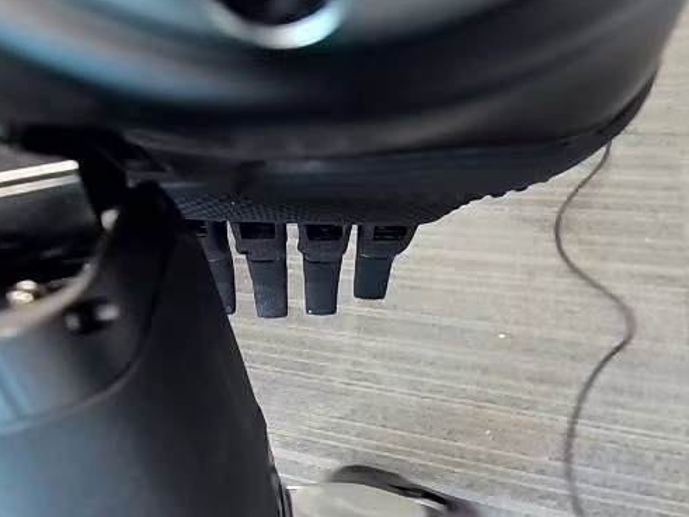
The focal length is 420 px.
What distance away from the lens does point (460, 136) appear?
0.214 ft

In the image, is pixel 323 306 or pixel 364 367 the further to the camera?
pixel 364 367

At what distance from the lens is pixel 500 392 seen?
2.224 feet

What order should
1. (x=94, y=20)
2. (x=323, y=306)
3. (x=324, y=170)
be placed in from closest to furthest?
1. (x=94, y=20)
2. (x=324, y=170)
3. (x=323, y=306)

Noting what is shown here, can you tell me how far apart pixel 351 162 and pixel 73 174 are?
3.6cm

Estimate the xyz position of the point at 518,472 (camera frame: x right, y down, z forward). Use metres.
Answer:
(0.255, 0.315, 0.633)

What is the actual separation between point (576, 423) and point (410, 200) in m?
0.700

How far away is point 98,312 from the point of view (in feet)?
0.132

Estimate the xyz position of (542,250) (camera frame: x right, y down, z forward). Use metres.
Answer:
(0.340, -0.013, 0.747)

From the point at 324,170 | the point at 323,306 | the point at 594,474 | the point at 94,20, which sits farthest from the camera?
the point at 594,474

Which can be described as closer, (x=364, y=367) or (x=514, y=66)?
(x=514, y=66)

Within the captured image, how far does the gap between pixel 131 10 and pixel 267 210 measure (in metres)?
0.038

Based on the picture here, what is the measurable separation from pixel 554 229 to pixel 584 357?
0.220 metres

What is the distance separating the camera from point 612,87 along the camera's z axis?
0.066m

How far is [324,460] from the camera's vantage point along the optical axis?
0.706 metres

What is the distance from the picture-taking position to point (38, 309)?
1.45 inches

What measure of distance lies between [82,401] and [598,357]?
0.767 meters

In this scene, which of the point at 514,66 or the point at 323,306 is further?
the point at 323,306

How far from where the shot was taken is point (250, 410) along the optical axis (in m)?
0.071

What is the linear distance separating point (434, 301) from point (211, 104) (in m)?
0.729

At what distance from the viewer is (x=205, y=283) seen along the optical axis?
0.060 meters

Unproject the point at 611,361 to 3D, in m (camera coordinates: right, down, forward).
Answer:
(0.405, 0.158, 0.663)

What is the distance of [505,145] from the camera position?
6.7 centimetres
